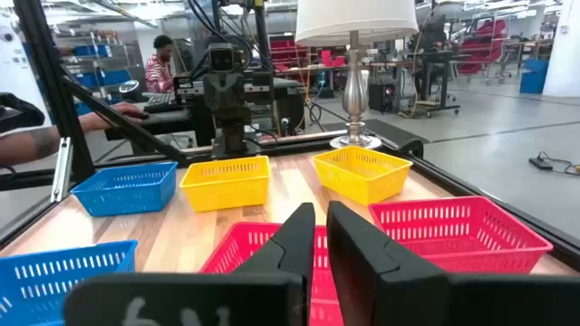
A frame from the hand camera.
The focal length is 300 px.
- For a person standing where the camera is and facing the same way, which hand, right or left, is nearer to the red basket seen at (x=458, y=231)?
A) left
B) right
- B) right
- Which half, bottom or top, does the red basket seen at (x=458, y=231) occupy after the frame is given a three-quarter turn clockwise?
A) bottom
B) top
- B) top
